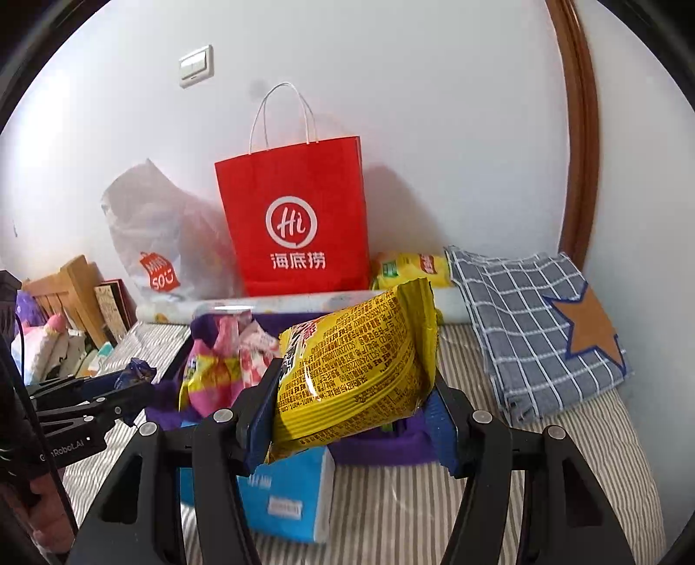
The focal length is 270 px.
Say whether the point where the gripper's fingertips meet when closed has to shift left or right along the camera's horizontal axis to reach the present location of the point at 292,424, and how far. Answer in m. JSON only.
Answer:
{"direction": "left", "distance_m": 0.022}

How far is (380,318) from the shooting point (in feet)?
0.30

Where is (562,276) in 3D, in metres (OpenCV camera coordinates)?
(0.372, -0.035, 0.369)

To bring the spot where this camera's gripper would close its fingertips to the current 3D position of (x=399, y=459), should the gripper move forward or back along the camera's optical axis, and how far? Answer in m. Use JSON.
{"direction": "forward", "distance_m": 0.091}

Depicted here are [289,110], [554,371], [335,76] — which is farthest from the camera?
[289,110]

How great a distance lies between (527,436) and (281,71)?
1.899 ft

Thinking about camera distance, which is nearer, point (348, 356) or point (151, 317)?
point (348, 356)

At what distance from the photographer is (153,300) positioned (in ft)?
1.47

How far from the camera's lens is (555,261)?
0.39 metres

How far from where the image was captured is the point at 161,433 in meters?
0.06

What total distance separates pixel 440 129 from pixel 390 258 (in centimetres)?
26.7

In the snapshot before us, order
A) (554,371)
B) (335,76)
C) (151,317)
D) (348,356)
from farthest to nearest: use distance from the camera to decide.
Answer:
1. (151,317)
2. (335,76)
3. (554,371)
4. (348,356)

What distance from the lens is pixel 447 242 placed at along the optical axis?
519 mm

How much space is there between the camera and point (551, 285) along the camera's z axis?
0.37 meters

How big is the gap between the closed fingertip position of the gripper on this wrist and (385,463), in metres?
0.16

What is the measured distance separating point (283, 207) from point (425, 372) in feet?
1.15

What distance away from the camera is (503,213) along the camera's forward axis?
18.57 inches

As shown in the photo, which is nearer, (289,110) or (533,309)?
(533,309)

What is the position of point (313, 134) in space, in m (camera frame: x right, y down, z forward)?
(-0.072, -0.297, 0.424)

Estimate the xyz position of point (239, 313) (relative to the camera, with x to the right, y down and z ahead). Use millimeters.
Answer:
(-184, 27, 404)

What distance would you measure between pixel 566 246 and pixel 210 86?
843mm

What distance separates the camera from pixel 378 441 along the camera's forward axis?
0.21m

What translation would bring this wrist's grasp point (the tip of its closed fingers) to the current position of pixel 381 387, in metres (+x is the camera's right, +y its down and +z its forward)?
(0.008, -0.007, -0.045)

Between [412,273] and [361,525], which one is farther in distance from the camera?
[412,273]

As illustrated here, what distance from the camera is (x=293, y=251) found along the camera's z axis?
415mm

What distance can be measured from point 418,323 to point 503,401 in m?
0.25

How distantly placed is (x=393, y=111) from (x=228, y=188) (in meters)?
0.31
